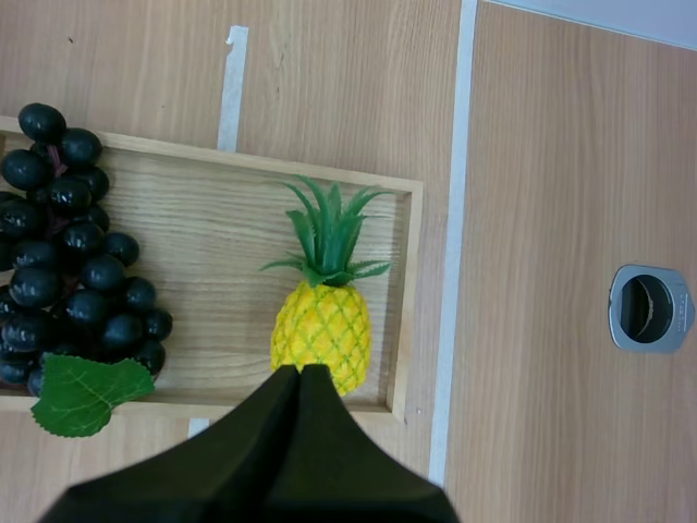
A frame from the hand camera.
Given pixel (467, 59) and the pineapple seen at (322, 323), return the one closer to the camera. The pineapple seen at (322, 323).
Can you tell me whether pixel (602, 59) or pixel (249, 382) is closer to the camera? Pixel (249, 382).
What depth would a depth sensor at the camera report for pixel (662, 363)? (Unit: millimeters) 340 mm.
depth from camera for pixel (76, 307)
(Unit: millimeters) 206 mm.
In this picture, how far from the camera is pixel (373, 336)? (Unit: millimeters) 286 mm.
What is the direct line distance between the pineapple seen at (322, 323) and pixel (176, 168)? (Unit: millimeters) 137 mm.
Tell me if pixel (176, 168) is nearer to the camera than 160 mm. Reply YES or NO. NO.
